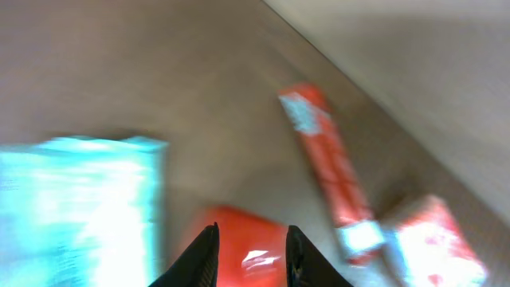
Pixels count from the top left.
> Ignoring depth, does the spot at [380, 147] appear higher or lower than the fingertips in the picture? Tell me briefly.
In the picture, the spot at [380, 147] appears higher than the fingertips.
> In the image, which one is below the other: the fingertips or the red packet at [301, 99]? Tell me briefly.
In the image, the fingertips are below the red packet at [301, 99].
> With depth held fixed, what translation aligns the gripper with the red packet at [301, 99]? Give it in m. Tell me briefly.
Roughly 0.044 m to the right and 0.008 m up.
